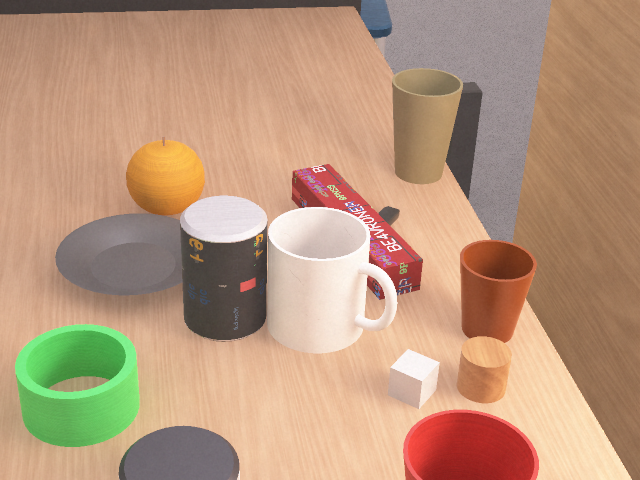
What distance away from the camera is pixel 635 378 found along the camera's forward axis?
1.510 meters

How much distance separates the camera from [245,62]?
1440mm

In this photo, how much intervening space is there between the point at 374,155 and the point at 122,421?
1.732ft

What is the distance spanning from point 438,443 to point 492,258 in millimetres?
261

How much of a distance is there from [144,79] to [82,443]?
700 millimetres

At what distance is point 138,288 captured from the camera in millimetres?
957

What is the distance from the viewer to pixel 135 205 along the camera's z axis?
3.597ft

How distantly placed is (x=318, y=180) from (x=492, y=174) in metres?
1.803

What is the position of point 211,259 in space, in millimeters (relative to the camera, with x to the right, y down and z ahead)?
(-90, 16, 854)

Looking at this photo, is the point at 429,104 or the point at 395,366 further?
the point at 429,104

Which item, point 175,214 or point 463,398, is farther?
point 175,214

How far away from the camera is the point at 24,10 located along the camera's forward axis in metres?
1.565

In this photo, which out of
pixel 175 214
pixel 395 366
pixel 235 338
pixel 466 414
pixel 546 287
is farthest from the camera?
pixel 546 287

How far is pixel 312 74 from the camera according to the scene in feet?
4.635

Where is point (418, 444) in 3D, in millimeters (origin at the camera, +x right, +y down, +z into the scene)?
(66, 138, 693)

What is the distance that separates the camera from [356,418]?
82.6cm

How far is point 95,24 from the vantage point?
1543 mm
